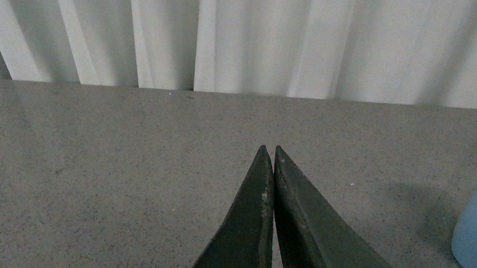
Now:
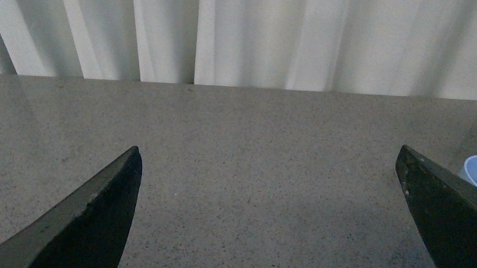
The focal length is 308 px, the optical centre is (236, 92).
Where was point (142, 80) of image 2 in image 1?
[140, 86]
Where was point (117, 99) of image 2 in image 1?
[114, 106]
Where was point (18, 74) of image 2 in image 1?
[13, 79]
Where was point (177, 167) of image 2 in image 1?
[175, 180]
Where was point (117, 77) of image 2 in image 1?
[114, 83]
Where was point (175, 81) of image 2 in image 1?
[174, 87]
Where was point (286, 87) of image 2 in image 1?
[289, 94]
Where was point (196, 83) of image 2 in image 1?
[195, 89]
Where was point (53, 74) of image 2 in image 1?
[48, 79]
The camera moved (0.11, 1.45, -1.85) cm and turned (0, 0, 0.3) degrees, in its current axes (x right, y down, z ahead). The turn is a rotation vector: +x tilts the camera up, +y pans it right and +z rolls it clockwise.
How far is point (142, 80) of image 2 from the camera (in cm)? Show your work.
In image 1: (140, 86)
Lens distortion: small
With the camera's turn undone = (140, 86) rotated by (0, 0, -0.3) degrees = (140, 87)
Shift in y = 87 − 80 = 7 px, too small to triangulate
Depth by eye ≈ 68.7 cm
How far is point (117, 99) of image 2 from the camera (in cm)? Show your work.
In image 1: (114, 106)
Lens distortion: small
With the camera's turn undone = (114, 106) rotated by (0, 0, -0.3) degrees = (114, 107)
Shift in y = 107 − 99 = 8 px, too small to triangulate
Depth by eye ≈ 62.5 cm
